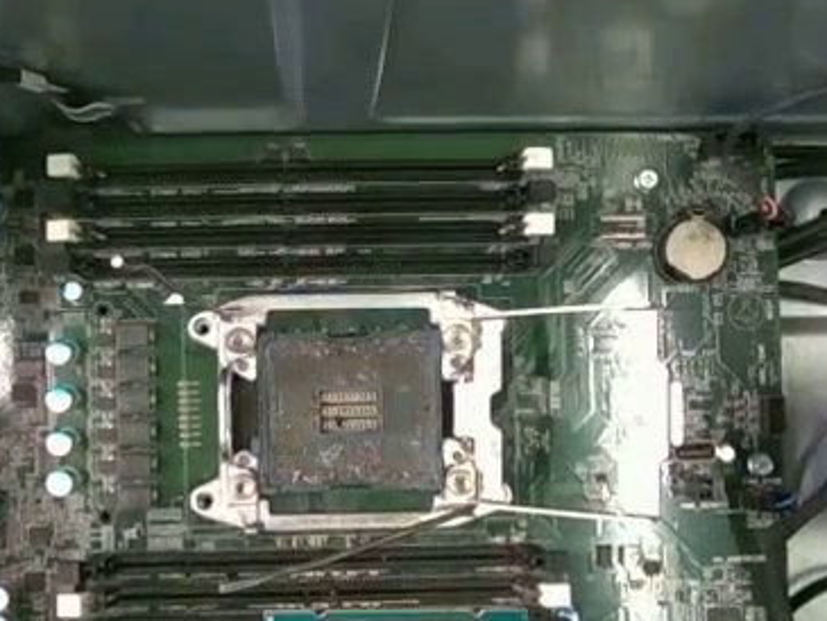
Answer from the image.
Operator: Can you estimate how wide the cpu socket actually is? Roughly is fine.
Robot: 9 centimeters.
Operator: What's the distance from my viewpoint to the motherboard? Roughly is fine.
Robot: 29 centimeters.
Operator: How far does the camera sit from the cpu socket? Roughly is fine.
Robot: 29 centimeters.
